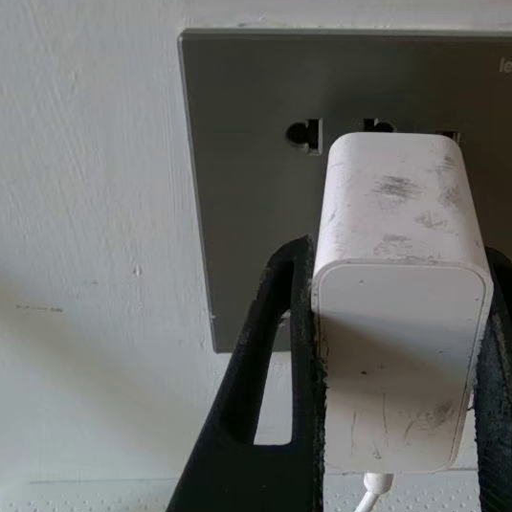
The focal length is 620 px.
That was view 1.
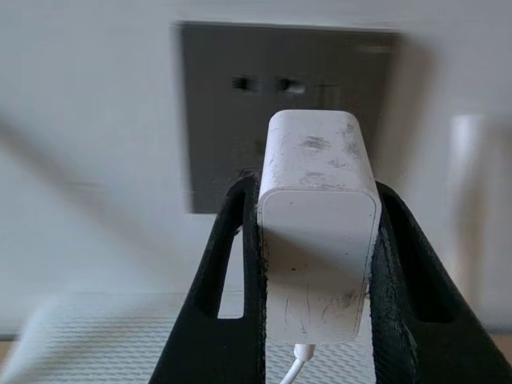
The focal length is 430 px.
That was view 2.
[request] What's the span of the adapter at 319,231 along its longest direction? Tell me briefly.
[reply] The length of the adapter at 319,231 is about 71 millimeters.
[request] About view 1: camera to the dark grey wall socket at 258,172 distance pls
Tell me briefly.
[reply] The distance between the lens and the dark grey wall socket at 258,172 is 151 millimeters.
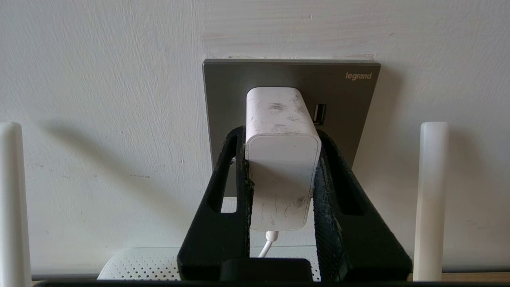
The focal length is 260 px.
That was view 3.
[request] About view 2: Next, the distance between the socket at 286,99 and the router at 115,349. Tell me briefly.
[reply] The real-world distance between the socket at 286,99 and the router at 115,349 is approximately 148 millimeters.
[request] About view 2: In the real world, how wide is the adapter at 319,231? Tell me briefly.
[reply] The physical width of the adapter at 319,231 comes out to 28 millimeters.
